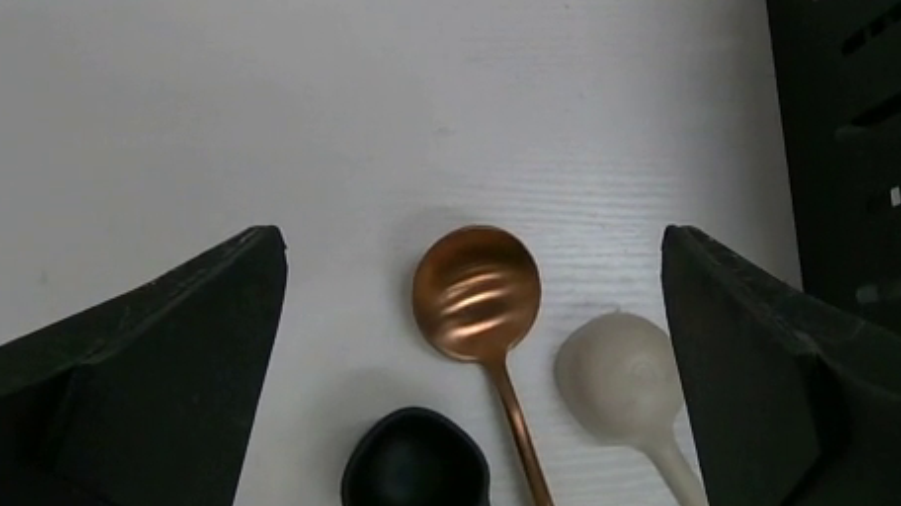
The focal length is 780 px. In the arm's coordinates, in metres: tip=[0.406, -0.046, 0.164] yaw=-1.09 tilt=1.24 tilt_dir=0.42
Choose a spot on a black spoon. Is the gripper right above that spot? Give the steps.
Black spoon: pixel (415, 479)
Where the gripper would land: (416, 333)
Gap right in the picture ≈ 0.001 m
Gap up in the picture ≈ -0.049 m
Picture right, in the arm's axes = (cos(yaw), sin(yaw)) = (cos(-1.09), sin(-1.09)) = (0.462, -0.887)
Picture up, in the arm's axes = (-sin(yaw), cos(yaw)) = (0.887, 0.462)
Move = gap right × picture right + gap up × picture up = 0.001 × (0.462, -0.887) + (-0.049) × (0.887, 0.462) = (-0.043, -0.024) m
Target = tip + move = (0.406, -0.046) + (-0.043, -0.024) = (0.363, -0.070) m
Length of the move = √((-0.043)² + (-0.024)²) = 0.049 m
Lined up (within 0.02 m)? 0.049 ≥ 0.02, so no
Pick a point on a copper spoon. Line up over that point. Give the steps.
Copper spoon: pixel (477, 281)
Where the gripper would land: (416, 333)
Gap right in the picture ≈ 0.020 m
Gap up in the picture ≈ 0.017 m
Picture right, in the arm's axes = (cos(yaw), sin(yaw)) = (cos(-1.09), sin(-1.09)) = (0.462, -0.887)
Picture up, in the arm's axes = (-sin(yaw), cos(yaw)) = (0.887, 0.462)
Move = gap right × picture right + gap up × picture up = 0.020 × (0.462, -0.887) + 0.017 × (0.887, 0.462) = (0.024, -0.010) m
Target = tip + move = (0.406, -0.046) + (0.024, -0.010) = (0.430, -0.056) m
Length of the move = √(0.024² + (-0.010)²) = 0.026 m
Lined up already (within 0.02 m)? 0.026 ≥ 0.02, so no
